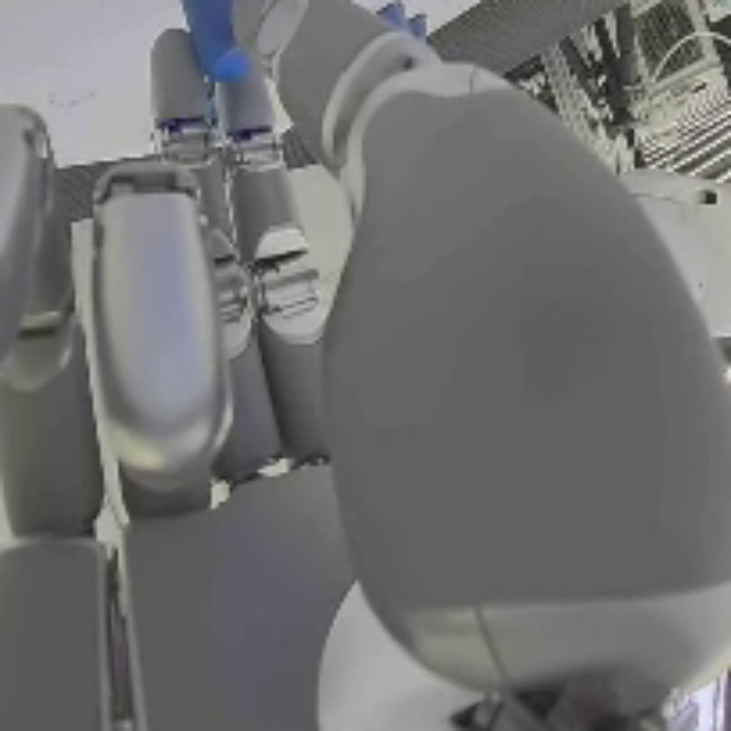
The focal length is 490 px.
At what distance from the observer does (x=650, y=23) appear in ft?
6.957

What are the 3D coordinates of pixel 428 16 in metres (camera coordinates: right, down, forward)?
(0.041, -0.173, 0.263)

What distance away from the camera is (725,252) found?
12.01 inches

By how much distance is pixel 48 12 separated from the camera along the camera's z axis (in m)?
0.112

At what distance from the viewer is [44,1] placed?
0.107 meters

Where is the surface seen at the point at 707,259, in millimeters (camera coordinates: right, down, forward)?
(254, -46, 301)

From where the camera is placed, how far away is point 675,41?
2.083m

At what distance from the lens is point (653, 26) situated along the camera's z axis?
2.126 meters

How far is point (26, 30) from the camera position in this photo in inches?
4.49

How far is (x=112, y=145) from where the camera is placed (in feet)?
0.811

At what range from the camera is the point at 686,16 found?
1.955 metres
